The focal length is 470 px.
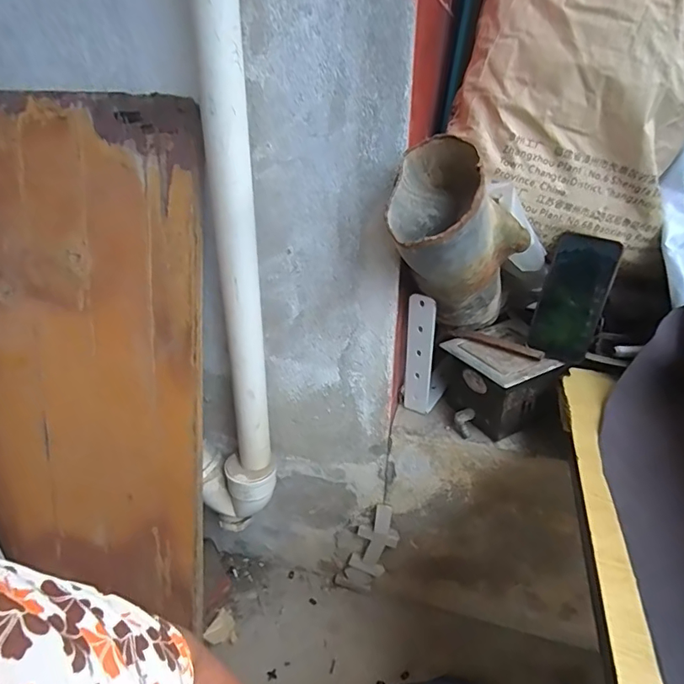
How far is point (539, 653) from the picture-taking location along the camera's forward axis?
81.1 cm

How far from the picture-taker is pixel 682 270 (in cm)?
59.5

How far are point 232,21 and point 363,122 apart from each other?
0.521 ft

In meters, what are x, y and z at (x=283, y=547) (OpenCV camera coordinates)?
(-0.117, 0.409, 0.936)

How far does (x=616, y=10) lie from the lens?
534mm

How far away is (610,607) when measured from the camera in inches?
14.89

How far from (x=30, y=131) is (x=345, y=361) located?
0.50m

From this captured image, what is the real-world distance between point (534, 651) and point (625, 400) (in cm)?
52.0

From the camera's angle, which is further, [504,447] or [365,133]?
[504,447]

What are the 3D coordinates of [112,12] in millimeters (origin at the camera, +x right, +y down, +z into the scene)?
(-254, -365, 519)

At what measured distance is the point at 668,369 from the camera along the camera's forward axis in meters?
0.59

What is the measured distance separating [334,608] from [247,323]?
1.988 feet

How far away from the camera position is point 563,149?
587 mm

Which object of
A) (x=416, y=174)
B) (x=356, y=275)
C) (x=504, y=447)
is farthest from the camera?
(x=504, y=447)

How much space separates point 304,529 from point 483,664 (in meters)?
0.38

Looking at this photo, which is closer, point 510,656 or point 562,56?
point 562,56

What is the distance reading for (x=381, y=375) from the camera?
66.4 centimetres

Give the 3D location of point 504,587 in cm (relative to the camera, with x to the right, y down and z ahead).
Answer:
(27.8, 42.1, 80.4)

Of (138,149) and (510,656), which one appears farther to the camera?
(510,656)

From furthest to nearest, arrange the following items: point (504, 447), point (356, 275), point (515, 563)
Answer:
point (515, 563), point (504, 447), point (356, 275)

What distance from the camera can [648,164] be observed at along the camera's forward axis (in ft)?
1.89

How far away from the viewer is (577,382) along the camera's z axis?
25.26 inches

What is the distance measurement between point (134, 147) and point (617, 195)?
1.997 feet
